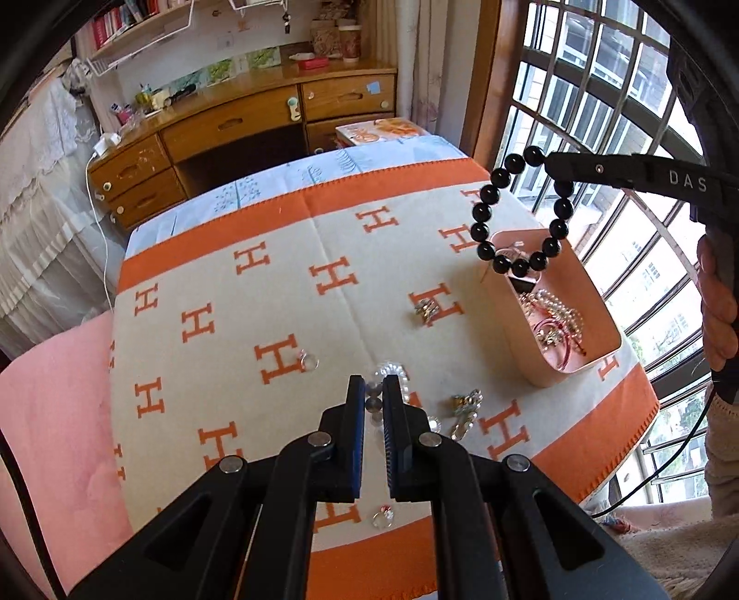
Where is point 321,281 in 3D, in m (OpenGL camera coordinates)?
(-0.053, 0.036, -0.319)

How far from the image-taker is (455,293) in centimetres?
31.0

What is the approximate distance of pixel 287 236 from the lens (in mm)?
357

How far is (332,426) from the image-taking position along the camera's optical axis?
0.086 metres

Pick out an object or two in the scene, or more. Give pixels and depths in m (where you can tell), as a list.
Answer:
- clear bead bracelet (391,368)
- small ring (311,363)
- sparkly clip (427,308): 0.294 m
- pink tray (596,319): 0.260 m
- gold brooch (467,409): 0.241 m
- tiny crystal charm (384,517): 0.197 m

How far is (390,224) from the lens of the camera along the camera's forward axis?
0.365 metres

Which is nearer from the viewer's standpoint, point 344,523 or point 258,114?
point 344,523

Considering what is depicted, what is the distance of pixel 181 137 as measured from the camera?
66.9 cm

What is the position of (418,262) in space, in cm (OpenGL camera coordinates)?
(6.0, 6.1, -33.1)

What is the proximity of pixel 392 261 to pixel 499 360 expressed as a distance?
6.50 inches

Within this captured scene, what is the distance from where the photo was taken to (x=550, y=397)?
0.802 ft

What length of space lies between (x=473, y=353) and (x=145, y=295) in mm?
434

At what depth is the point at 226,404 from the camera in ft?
0.814

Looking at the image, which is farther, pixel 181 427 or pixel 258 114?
pixel 258 114

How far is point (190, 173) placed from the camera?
81.7 centimetres

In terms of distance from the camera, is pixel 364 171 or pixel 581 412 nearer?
pixel 581 412

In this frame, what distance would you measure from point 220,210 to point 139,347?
9.88 inches

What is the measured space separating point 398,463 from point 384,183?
1.376 ft
